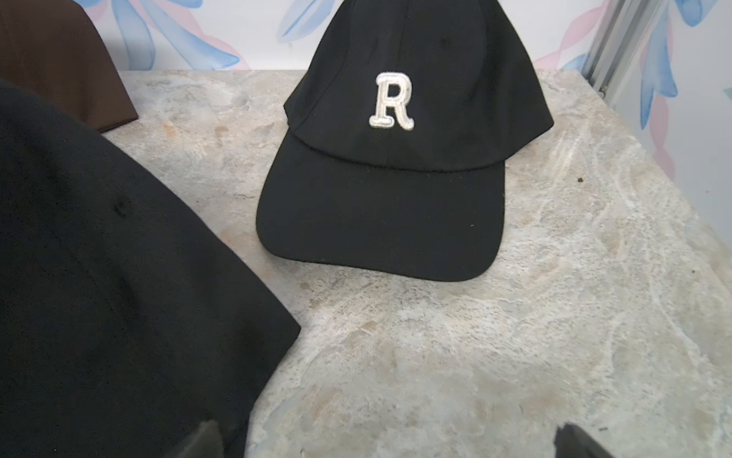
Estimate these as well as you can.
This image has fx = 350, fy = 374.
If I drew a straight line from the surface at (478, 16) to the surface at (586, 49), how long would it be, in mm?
251 millimetres
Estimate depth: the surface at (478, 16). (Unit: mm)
250 millimetres
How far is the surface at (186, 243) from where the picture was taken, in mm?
166 millimetres
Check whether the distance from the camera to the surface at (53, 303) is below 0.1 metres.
No
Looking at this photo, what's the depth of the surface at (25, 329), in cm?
13.8 centimetres
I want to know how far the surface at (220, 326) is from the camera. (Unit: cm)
16.5 centimetres
